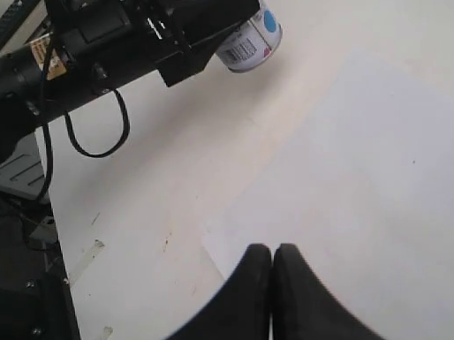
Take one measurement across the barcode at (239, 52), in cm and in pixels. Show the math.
Real size ≈ 2.8 cm
Opposite edges: (227, 60), (253, 45)
Apparent size = √((253 - 227)² + (60 - 45)²) = 30 px
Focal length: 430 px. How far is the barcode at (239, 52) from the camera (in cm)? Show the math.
Distance = focal length × real size / apparent size = 430 × 2.8 / 30 = 40.1 cm
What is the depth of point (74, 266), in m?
0.547
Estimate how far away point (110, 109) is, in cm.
67.2
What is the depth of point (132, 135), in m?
0.599
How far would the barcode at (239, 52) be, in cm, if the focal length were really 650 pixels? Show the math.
Distance = focal length × real size / apparent size = 650 × 2.8 / 30 = 60.7 cm
